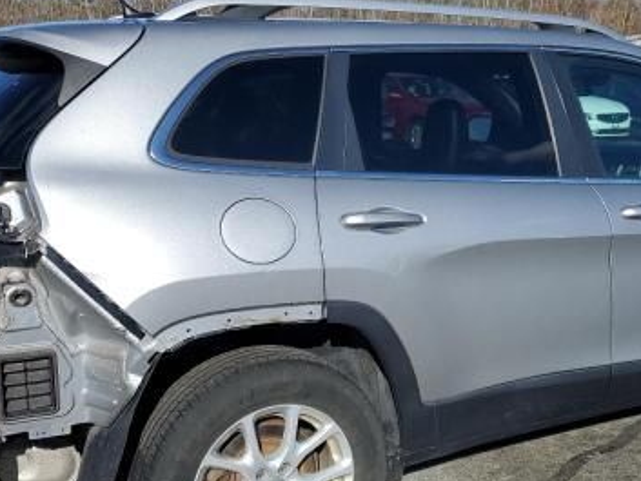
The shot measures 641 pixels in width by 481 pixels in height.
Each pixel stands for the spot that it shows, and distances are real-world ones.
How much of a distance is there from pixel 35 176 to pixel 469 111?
5.15 ft

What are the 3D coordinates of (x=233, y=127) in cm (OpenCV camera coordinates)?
(-28, -36, 320)

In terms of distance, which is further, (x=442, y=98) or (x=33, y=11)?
(x=33, y=11)

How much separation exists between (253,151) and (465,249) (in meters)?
0.81

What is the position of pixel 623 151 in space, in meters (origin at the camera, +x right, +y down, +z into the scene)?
(1.27, -0.37, 3.98)

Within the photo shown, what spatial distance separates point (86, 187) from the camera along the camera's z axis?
9.73ft

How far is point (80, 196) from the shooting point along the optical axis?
2.95 metres

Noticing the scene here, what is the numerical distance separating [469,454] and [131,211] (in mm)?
2200

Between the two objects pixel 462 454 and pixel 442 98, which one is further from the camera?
pixel 462 454

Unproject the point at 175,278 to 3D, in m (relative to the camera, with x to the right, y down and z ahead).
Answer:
(-0.43, 0.12, 2.98)

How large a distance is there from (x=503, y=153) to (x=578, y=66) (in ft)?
1.79

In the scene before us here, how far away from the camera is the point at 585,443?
4491 mm

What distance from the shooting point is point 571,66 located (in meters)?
3.79

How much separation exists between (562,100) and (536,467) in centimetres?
165

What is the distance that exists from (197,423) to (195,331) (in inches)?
11.2

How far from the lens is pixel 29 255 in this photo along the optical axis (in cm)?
294

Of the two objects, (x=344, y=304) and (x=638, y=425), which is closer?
(x=344, y=304)

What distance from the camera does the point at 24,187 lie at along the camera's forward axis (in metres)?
3.03

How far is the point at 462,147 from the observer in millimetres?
3543

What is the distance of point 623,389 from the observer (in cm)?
384

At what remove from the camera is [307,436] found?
10.7ft

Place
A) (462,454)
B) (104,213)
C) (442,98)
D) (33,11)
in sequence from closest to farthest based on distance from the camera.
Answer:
(104,213), (442,98), (462,454), (33,11)

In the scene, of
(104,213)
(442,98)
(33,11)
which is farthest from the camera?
(33,11)
